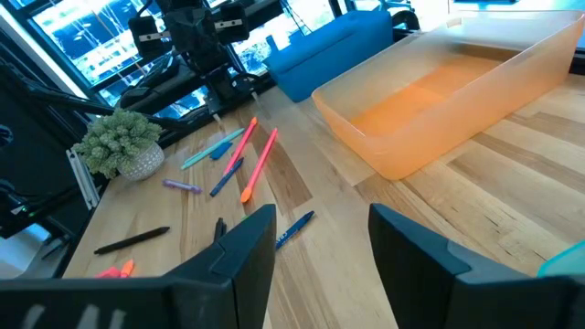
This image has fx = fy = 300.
Which way should I slide the crop box to centre the orange bin at 407,105, left or right? Answer in JSON. Answer: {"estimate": "right"}
Gripper's leading side when heading for the pink pencil at 247,193, camera view: left or right? Answer in JSON. Answer: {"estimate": "left"}
